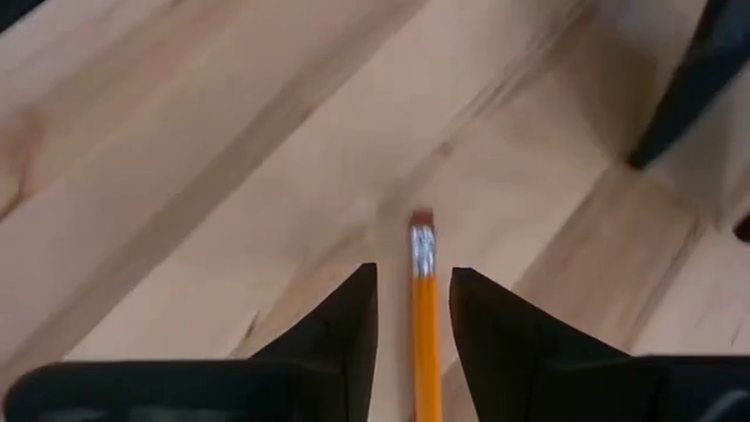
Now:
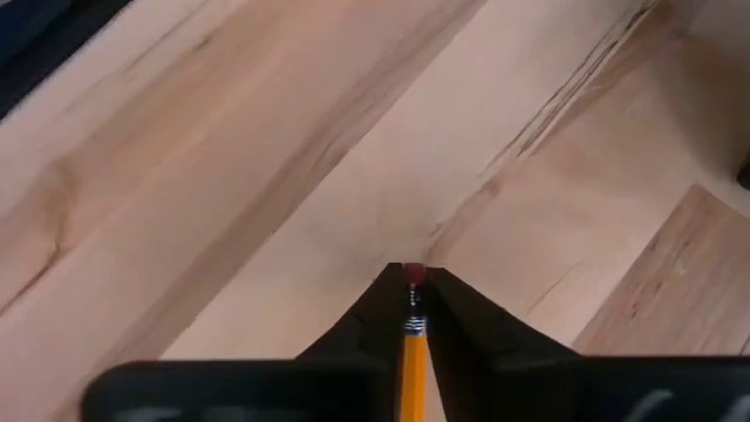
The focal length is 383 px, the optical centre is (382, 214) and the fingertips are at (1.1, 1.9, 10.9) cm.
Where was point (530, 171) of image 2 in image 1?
[480, 135]
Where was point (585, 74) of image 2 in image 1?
[529, 55]
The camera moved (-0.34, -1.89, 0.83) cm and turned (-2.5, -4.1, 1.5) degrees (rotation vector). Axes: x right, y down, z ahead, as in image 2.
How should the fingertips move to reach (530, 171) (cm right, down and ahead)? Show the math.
Match in image 1: (480, 135)
Lens distortion: small
Without the rotation = (480, 135) rotated by (2.5, 4.1, -1.5) degrees = (509, 113)
Disparity in y = 113 - 171 = -58 px
Pixels from centre = 113 - 214 = -101 px
Depth = (focal length · move down - pixels from centre · move ahead) / disparity = (383 · (-1.89) - (-101) · 0.83) / (-58) = (-723.87 - (-83.83)) / (-58) = -640.04 / (-58) = 11.0 cm
Right of the camera = (x - centre x) · depth / focal length = (530 - 382) · 11.0 / 383 = 4.3 cm
Down from the camera = (y - centre y) · depth / focal length = (171 - 214) · 11.0 / 383 = -1.2 cm
From the fingertips = (right, down, depth) - fingertips = (4.3, -1.2, 11.0) - (1.1, 1.9, 10.9) = (3.2, -3.1, 0.1) cm
Between the fingers? no
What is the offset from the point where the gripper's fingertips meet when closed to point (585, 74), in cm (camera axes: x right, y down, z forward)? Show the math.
Match in image 1: (529, 55)
Lens distortion: small
Without the rotation = (529, 55) rotated by (2.5, 4.1, -1.5) degrees = (560, 25)
Disparity in y = 25 - 74 = -49 px
Pixels from centre = 25 - 214 = -189 px
Depth = (focal length · move down - pixels from centre · move ahead) / disparity = (383 · (-1.89) - (-189) · 0.83) / (-49) = (-723.87 - (-156.87)) / (-49) = -567 / (-49) = 11.6 cm
Right of the camera = (x - centre x) · depth / focal length = (585 - 382) · 11.6 / 383 = 6.1 cm
Down from the camera = (y - centre y) · depth / focal length = (74 - 214) · 11.6 / 383 = -4.2 cm
From the fingertips = (right, down, depth) - fingertips = (6.1, -4.2, 11.6) - (1.1, 1.9, 10.9) = (5.0, -6.1, 0.7) cm
Between the fingers? no
